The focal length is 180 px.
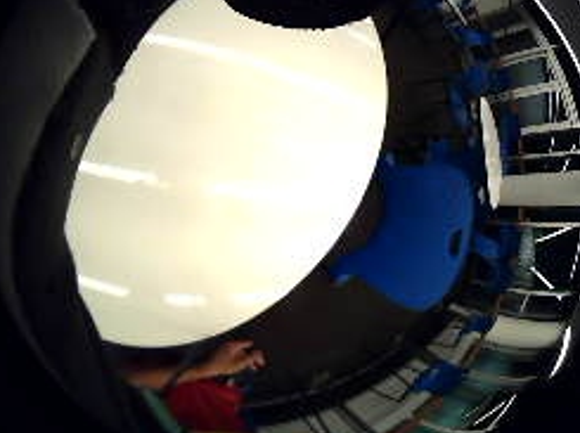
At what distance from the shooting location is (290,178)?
232mm

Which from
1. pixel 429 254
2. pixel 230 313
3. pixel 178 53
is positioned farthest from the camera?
pixel 429 254

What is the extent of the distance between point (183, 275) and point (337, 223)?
0.23 meters

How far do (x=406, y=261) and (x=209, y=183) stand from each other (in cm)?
53.6

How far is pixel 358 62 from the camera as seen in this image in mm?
237

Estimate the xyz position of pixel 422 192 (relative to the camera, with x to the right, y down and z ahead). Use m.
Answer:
(0.418, -0.062, 0.475)

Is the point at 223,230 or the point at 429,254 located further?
the point at 429,254

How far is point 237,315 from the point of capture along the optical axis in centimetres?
24.0

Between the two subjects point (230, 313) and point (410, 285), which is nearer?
point (230, 313)

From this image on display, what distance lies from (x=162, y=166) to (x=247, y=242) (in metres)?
0.14

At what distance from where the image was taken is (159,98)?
14.7cm

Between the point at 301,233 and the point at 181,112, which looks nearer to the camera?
the point at 181,112

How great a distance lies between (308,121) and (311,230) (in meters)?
0.16

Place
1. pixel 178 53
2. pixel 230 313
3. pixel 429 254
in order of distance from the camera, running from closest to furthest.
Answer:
pixel 178 53 → pixel 230 313 → pixel 429 254

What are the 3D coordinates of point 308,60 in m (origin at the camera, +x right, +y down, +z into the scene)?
(0.027, -0.232, 0.202)

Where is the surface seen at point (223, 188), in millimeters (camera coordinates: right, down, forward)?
(-78, -32, 202)

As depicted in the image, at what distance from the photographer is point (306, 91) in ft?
0.70

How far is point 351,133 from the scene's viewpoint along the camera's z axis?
0.26 metres

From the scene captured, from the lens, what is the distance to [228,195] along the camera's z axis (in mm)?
205

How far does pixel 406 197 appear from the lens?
517mm

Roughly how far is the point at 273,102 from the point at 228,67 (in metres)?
0.08

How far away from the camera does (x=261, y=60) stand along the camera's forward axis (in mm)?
180

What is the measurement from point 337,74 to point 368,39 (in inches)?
6.35
